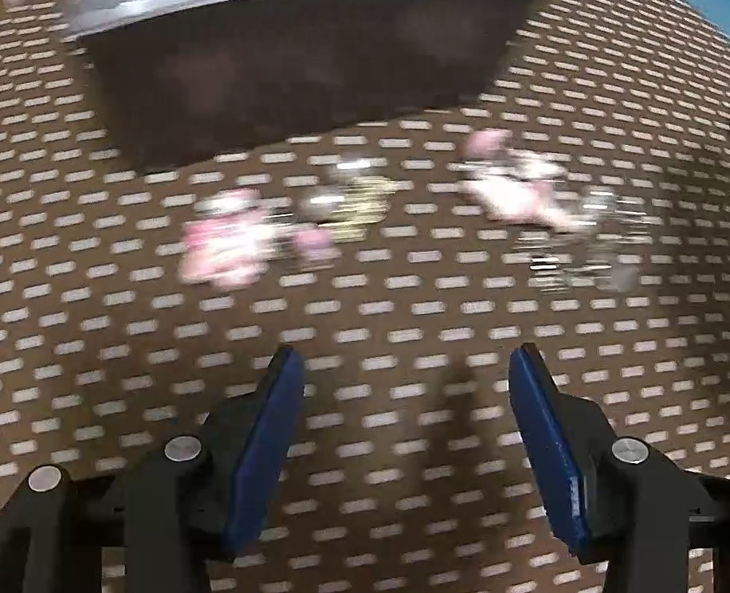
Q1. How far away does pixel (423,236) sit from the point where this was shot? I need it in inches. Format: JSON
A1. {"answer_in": 6.5}

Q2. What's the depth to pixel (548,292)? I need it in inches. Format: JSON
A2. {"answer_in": 6.5}

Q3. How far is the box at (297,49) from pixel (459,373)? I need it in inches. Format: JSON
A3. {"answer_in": 4.4}

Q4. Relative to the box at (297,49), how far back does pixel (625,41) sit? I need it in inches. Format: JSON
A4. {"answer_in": 3.2}

